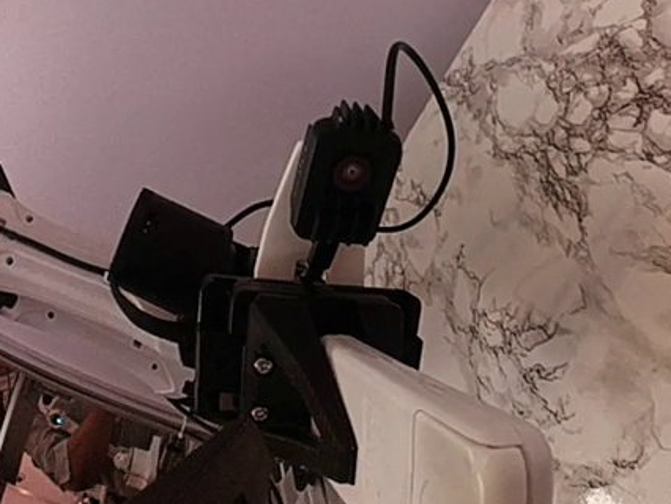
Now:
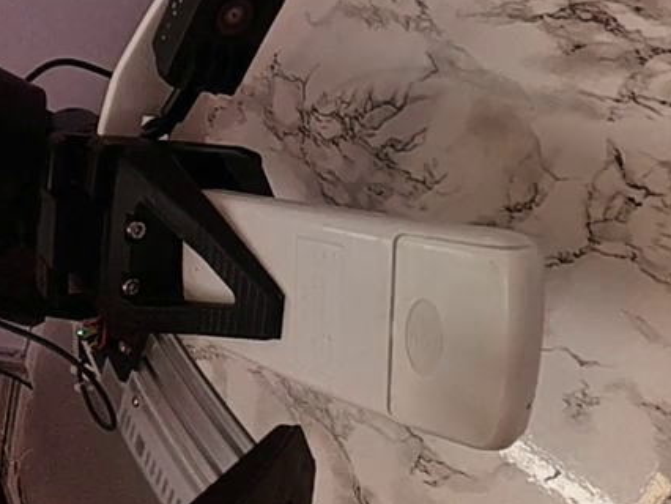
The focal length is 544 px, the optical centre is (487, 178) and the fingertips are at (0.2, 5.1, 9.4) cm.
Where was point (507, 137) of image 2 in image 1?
[629, 394]
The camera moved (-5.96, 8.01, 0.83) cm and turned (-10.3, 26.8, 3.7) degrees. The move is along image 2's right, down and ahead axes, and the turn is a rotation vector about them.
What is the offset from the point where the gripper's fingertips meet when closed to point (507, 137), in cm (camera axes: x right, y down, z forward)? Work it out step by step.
Match in image 1: (629, 394)
Lens distortion: too large to triangulate
Estimated depth: about 26.8 cm
Right of the camera = (x - centre x) * depth / focal length = (507 - 487) * 26.8 / 544 = 1.0 cm
Down from the camera = (y - centre y) * depth / focal length = (137 - 178) * 26.8 / 544 = -2.0 cm
From the fingertips = (right, down, depth) - fingertips = (1.0, -2.0, 26.8) - (0.2, 5.1, 9.4) = (0.8, -7.1, 17.4) cm
Would the fingertips close on that exact spot? no
